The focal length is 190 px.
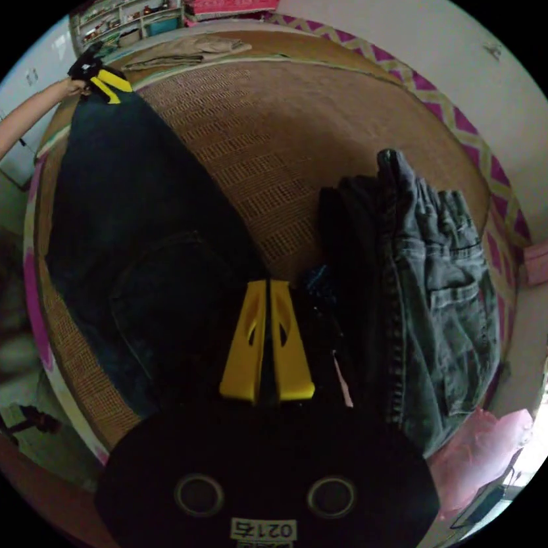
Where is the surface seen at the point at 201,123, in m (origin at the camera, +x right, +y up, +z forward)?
(-0.127, 0.269, 0.257)

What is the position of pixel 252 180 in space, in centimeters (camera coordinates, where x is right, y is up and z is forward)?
(-3.0, 13.0, 24.4)

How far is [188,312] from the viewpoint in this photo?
18.5 centimetres

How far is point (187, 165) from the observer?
22.4 cm

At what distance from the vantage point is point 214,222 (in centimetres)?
21.2

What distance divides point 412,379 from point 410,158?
0.52 m

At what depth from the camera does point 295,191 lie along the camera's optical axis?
0.827 ft

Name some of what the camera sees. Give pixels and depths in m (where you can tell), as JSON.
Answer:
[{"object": "dark pants", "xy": [131, 224], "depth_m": 0.193}, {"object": "pink bag", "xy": [480, 448]}]

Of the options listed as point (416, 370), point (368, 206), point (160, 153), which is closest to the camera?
point (416, 370)

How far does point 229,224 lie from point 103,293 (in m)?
0.17

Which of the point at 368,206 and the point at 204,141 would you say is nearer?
the point at 368,206

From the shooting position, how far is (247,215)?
0.23 metres

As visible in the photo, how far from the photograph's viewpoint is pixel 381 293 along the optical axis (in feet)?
0.42

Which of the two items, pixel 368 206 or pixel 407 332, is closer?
pixel 407 332

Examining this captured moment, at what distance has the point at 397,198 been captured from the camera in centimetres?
13.5

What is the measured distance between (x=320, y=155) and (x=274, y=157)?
0.08m

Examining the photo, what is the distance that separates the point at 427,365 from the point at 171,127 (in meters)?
0.47

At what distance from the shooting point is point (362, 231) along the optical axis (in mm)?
156
